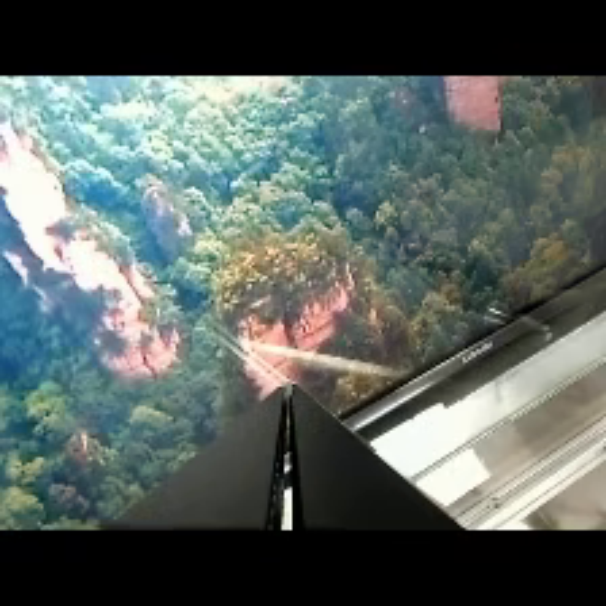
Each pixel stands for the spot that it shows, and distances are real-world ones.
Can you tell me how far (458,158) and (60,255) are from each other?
0.247 metres

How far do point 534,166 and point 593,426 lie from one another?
223 mm

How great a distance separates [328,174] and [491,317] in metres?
0.169

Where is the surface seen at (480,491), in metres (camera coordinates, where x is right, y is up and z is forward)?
(0.150, -0.135, 0.492)

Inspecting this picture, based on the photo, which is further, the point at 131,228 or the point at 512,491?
the point at 512,491

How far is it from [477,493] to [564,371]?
0.115 metres

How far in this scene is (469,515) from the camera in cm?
48.8

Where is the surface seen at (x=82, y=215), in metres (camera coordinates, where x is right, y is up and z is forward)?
(-0.100, 0.049, 0.325)

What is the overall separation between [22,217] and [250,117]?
12.8cm

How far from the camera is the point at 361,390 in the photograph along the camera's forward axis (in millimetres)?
428

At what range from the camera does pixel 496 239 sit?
440 mm

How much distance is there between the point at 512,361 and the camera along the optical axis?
1.563ft

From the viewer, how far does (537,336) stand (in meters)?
0.480

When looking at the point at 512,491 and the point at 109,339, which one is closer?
the point at 109,339

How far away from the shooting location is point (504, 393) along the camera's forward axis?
0.481 meters

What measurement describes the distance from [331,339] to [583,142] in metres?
0.227

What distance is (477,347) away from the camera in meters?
0.460

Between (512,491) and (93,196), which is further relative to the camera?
(512,491)

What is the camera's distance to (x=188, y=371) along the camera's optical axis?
1.223 ft

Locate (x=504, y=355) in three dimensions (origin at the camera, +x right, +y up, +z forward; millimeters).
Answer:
(161, -31, 472)

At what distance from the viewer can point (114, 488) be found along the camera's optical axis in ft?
1.228
